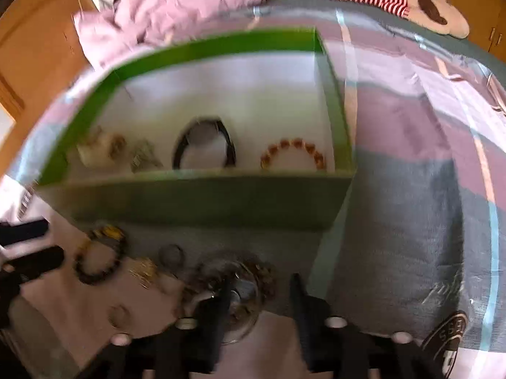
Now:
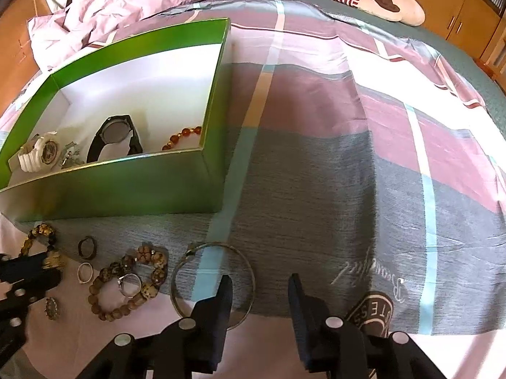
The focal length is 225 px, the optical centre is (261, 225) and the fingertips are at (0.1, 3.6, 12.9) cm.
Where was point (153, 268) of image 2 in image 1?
[260, 283]
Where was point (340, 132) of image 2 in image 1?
[427, 158]
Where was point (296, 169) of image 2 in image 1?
[394, 193]
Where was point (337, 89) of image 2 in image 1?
[417, 112]
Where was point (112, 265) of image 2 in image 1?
[207, 279]
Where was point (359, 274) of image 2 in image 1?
[446, 294]
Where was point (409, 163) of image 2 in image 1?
[479, 190]
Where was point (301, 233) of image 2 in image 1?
[400, 256]
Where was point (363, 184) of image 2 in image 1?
[451, 212]
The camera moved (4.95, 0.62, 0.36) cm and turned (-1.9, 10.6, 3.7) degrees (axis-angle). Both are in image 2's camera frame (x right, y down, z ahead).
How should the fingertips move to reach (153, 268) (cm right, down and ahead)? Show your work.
Same point in image 1: (260, 283)
Lens distortion: too large to triangulate
Depth by eye: about 14.7 cm
Right of the camera: about -7.8 cm
Down from the camera: about 3.1 cm
Offset = (right, down, depth) - fingertips = (-7.8, 3.1, 14.7) - (0.1, 3.6, 12.9) = (-7.9, -0.5, 1.8) cm
Between the fingers? no
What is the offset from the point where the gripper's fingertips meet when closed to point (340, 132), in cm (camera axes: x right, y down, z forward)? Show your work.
Same point in image 1: (427, 158)
Lens distortion: too large to triangulate
Depth by eye: about 18.3 cm
Right of the camera: about 7.2 cm
Down from the camera: about -8.4 cm
Offset = (right, down, depth) - fingertips = (7.2, -8.4, 18.3) - (0.1, 3.6, 12.9) = (7.1, -12.0, 5.4) cm
Between the fingers? no
